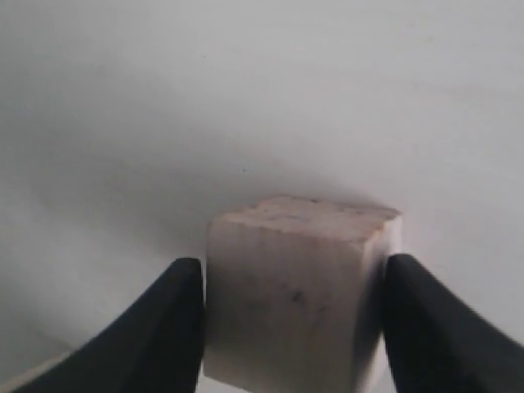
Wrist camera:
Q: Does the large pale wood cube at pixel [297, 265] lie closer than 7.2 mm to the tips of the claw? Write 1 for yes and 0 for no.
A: 0
